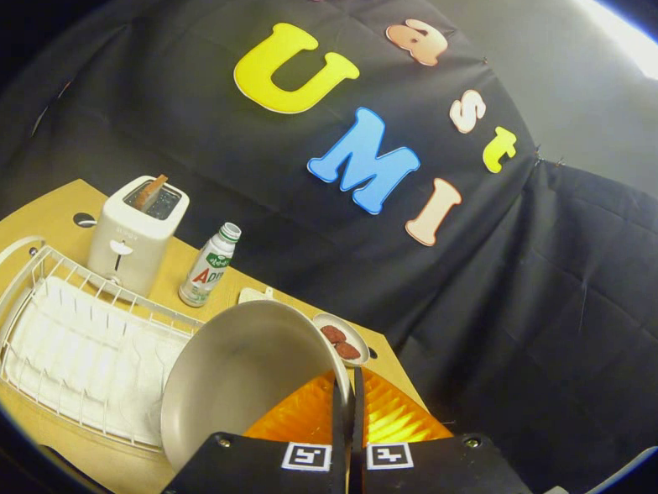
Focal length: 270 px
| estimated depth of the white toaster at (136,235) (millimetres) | 305 |
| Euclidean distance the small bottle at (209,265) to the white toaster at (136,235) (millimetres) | 152 |
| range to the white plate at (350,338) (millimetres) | 762 |
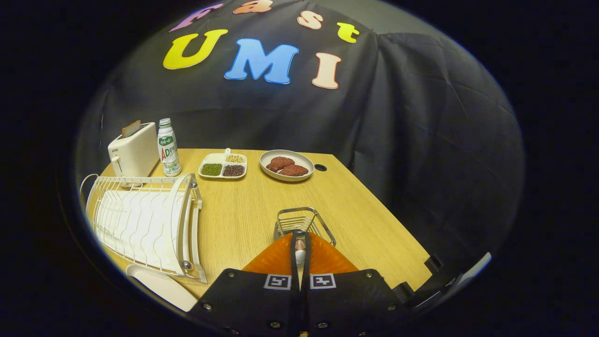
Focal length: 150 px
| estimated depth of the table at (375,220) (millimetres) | 421 |
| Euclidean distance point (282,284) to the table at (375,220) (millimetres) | 444 |
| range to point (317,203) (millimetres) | 449 |
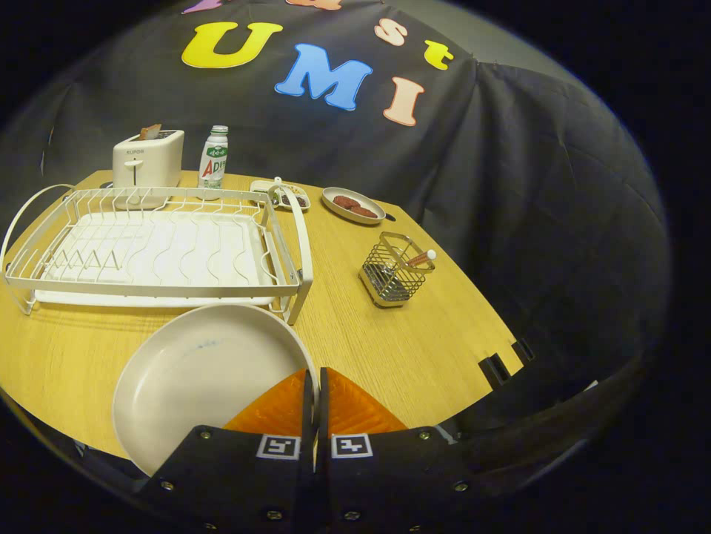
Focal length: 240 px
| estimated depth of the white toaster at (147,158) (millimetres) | 249 |
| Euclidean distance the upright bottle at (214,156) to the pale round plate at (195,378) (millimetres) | 440 |
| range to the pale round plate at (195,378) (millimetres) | 142 |
